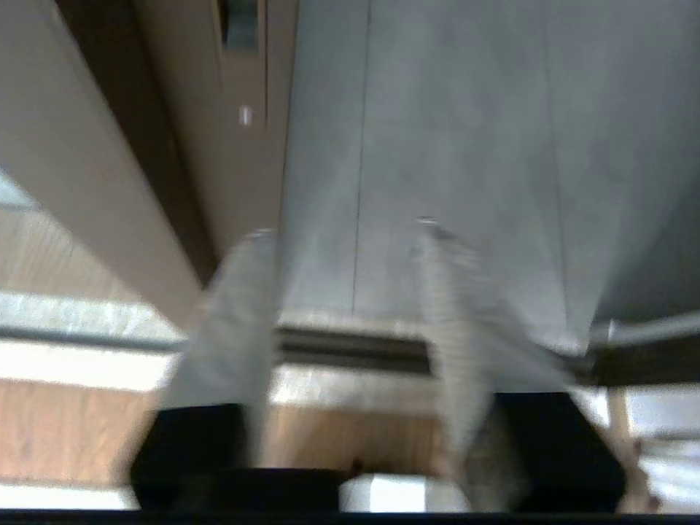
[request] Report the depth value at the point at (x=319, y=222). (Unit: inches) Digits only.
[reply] 54.2
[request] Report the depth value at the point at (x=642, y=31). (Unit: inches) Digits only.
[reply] 67.6
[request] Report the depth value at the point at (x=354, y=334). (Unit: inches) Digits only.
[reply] 51.7
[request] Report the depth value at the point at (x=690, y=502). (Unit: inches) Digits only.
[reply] 43.6
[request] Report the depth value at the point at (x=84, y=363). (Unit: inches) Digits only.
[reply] 46.6
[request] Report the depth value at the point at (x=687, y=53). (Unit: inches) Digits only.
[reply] 67.6
